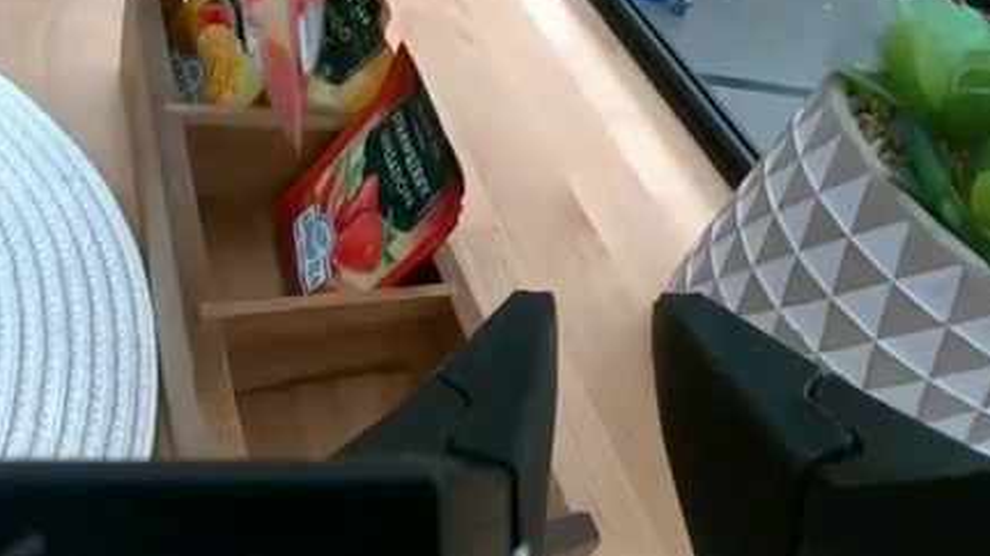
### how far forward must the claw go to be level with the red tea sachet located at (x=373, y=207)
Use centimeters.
about 10.1 cm

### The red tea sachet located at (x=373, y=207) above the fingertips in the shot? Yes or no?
yes

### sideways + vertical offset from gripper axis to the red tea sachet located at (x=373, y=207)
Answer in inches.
2.2 in left, then 1.0 in down

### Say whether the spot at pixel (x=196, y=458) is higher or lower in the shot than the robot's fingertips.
lower

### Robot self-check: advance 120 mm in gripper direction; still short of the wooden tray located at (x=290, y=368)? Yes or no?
no

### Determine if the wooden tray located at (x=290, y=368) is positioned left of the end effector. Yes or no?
yes

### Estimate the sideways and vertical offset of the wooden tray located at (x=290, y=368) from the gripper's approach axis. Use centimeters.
7.8 cm left, then 6.6 cm down

